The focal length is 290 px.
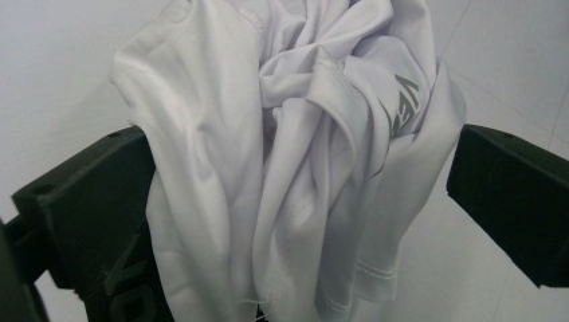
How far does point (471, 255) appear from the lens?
0.546ft

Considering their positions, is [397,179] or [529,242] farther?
[397,179]

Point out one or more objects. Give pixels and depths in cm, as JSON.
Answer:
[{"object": "cloth", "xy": [302, 134], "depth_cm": 9.1}]

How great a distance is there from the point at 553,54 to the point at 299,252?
0.876ft

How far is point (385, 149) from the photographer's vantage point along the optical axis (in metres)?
0.09

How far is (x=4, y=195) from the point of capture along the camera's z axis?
13.9cm

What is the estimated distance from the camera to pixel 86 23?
6.71 inches

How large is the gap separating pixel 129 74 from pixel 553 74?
11.13 inches

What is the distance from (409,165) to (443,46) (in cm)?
16.1

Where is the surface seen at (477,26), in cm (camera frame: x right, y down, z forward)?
(14.5, -10.2, 21.8)

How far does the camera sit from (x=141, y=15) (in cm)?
17.8

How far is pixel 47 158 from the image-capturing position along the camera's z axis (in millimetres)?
146

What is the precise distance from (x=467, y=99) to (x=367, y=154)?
0.499 feet

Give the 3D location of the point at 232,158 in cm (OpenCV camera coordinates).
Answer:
(-1.4, -0.1, 7.7)

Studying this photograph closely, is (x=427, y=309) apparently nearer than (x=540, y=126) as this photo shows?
Yes

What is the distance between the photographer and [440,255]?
0.536 ft

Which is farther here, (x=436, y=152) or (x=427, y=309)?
(x=427, y=309)

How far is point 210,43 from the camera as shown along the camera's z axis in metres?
0.08
